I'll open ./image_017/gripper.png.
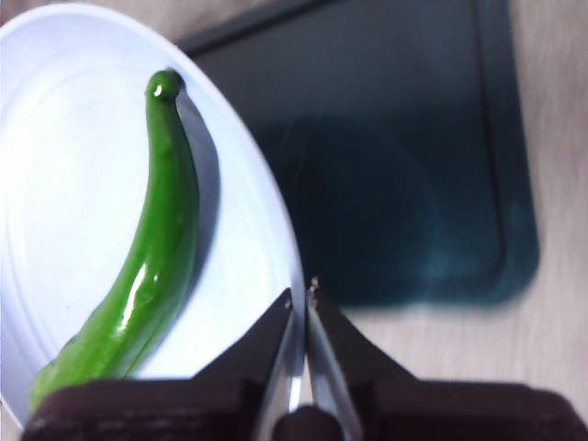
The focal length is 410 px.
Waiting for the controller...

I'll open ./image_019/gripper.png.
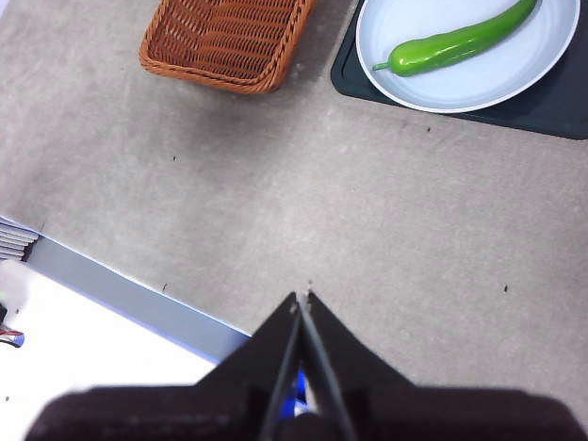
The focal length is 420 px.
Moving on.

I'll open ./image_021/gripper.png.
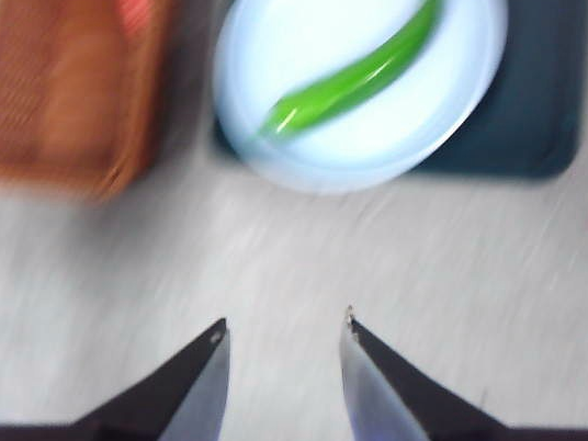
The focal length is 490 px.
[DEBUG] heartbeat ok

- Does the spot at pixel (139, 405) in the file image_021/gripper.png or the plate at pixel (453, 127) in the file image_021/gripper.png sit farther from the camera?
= plate at pixel (453, 127) in the file image_021/gripper.png
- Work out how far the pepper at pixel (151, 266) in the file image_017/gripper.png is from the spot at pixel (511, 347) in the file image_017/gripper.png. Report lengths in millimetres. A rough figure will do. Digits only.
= 150
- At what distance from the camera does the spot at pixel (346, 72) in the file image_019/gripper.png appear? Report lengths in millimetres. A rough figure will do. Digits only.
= 464
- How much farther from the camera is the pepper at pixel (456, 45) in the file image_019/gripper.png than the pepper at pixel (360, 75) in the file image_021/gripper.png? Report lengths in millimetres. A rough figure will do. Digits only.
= 59
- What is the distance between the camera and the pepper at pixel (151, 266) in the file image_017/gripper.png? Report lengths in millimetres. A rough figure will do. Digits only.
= 145
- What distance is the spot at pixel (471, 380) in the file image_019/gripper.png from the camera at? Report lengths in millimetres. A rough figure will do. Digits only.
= 350
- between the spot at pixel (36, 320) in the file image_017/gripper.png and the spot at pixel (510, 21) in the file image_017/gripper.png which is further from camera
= spot at pixel (36, 320) in the file image_017/gripper.png
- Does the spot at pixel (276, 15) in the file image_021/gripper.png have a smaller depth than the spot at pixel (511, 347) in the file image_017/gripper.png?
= no
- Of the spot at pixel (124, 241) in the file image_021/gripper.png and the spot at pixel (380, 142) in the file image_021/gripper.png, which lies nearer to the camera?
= spot at pixel (380, 142) in the file image_021/gripper.png
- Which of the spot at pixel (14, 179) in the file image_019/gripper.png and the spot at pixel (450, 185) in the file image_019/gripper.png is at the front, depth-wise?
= spot at pixel (450, 185) in the file image_019/gripper.png
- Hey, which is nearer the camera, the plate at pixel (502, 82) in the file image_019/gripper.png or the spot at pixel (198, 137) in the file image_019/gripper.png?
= plate at pixel (502, 82) in the file image_019/gripper.png
